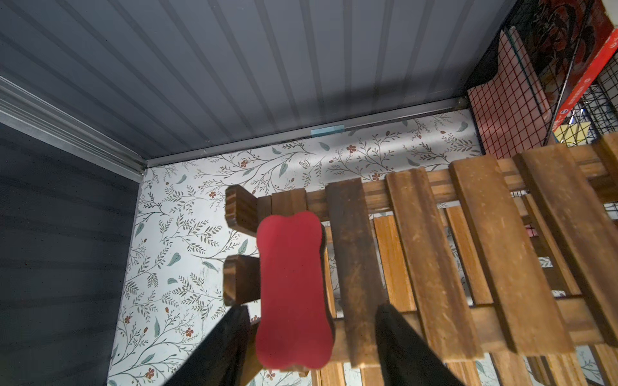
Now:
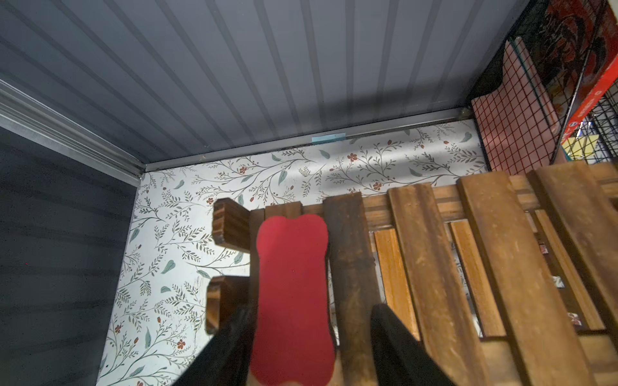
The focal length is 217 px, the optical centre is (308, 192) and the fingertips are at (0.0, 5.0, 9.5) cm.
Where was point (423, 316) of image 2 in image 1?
[418, 286]
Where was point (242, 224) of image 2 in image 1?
[251, 209]
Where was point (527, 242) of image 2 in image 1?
[512, 218]
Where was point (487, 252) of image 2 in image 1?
[476, 228]
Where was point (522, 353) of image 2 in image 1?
[506, 315]
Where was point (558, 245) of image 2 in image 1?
[540, 221]
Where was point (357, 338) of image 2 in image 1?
[359, 308]
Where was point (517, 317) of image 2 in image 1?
[502, 284]
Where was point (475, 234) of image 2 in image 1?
[466, 213]
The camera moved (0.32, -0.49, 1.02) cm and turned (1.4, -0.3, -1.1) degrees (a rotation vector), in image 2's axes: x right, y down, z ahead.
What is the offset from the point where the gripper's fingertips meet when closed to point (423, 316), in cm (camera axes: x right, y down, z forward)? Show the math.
Match in image 1: (418, 286)
Lens distortion: small
Corrected for the turn = (418, 286) rotated by (-1.4, 0.3, 1.1) degrees = (419, 295)
Disparity in y = 295 - 316 = -21 px
Pixels from centre = 295 - 192 = 103 px
Depth = (focal length * move down - pixels from centre * move ahead) / disparity = (217 * (-0.49) - 103 * 1.02) / (-21) = (-106.33 - 105.06) / (-21) = -211.39 / (-21) = 10.1 cm
Right of the camera ~ 5.4 cm
Down from the camera ~ 5.5 cm
Offset = (right, down, depth) - fingertips = (5.4, 5.5, 10.1) - (0.0, 5.0, 9.5) = (5.4, 0.5, 0.6) cm
Between the fingers? no
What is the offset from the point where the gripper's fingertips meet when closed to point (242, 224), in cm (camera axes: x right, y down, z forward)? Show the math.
Match in image 1: (251, 209)
Lens distortion: small, but non-square pixels can throw off triangulation
Estimated depth ~ 13.2 cm
Right of the camera = (x - centre x) * depth / focal length = (242 - 308) * 13.2 / 217 = -4.0 cm
Down from the camera = (y - centre y) * depth / focal length = (224 - 192) * 13.2 / 217 = 1.9 cm
Offset = (right, down, depth) - fingertips = (-4.0, 1.9, 13.2) - (0.0, 5.0, 9.5) = (-4.0, -3.1, 3.7) cm
Between the fingers? no
